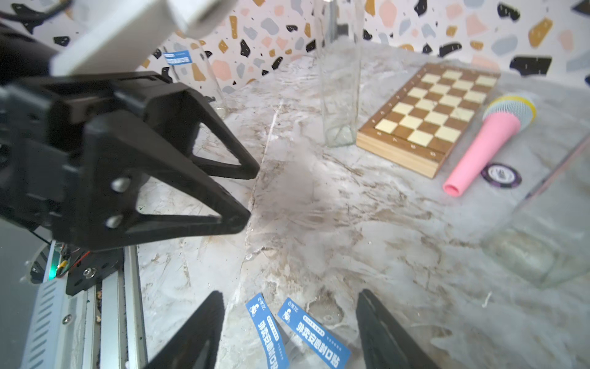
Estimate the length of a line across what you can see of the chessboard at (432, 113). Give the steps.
True size ≈ 12.8 cm
Edge pixels: (398, 90), (462, 133)
Size in the image = √((462 - 398)² + (133 - 90)²) = 77 px
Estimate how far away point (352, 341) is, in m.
0.19
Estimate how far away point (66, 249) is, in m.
0.32
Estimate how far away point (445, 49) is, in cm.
48.7
